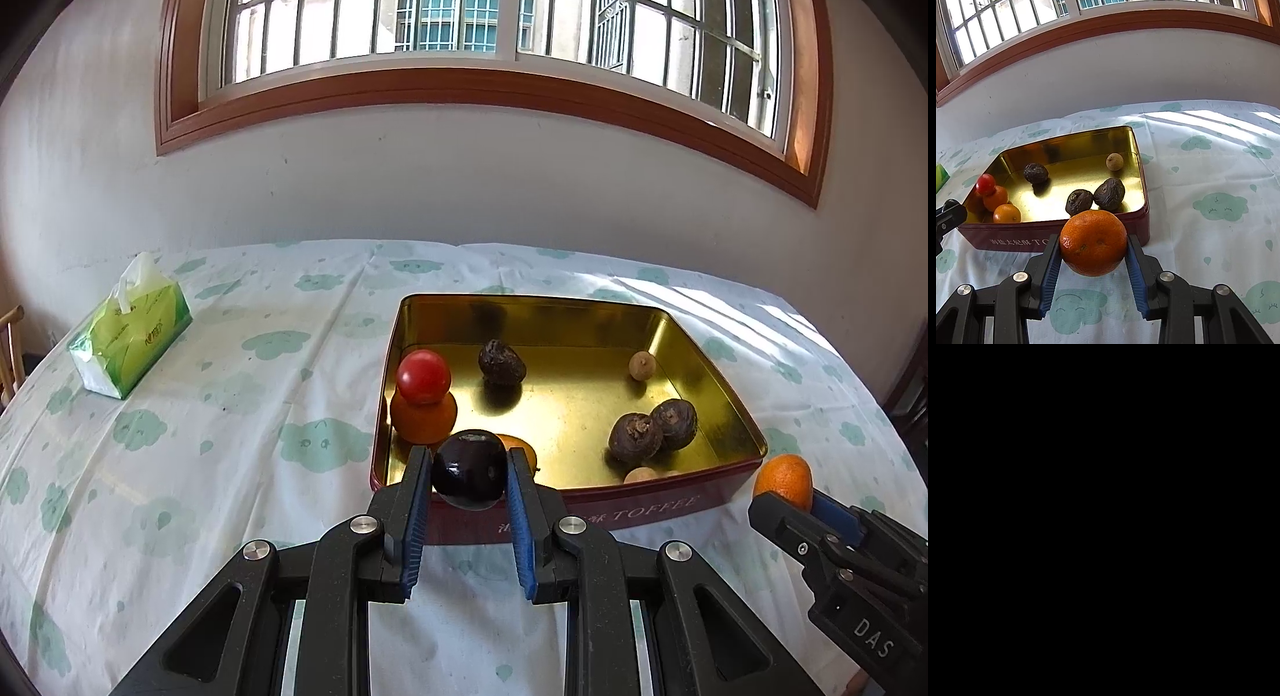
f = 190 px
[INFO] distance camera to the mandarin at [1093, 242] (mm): 99
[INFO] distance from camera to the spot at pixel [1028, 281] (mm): 68
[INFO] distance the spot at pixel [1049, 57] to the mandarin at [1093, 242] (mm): 644
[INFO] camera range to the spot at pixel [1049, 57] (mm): 547
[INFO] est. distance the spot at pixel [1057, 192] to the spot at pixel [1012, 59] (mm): 575
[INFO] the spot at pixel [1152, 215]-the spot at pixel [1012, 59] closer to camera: spot at pixel [1152, 215]
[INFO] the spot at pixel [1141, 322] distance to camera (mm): 118
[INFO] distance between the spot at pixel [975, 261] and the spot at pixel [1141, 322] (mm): 208
